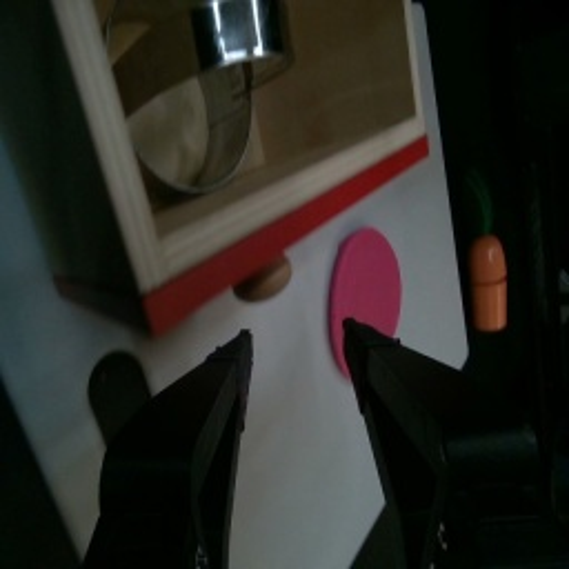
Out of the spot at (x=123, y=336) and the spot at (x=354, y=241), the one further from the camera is the spot at (x=354, y=241).
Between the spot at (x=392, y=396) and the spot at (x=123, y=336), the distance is 9.5 centimeters.
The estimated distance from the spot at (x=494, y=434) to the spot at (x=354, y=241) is 14.7 centimeters.
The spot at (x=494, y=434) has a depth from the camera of 7.2 centimeters.
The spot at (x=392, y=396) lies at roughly 9.7 centimeters from the camera.
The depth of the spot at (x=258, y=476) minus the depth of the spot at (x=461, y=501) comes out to 9.7 centimeters.
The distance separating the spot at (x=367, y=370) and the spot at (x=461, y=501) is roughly 4.9 centimeters.
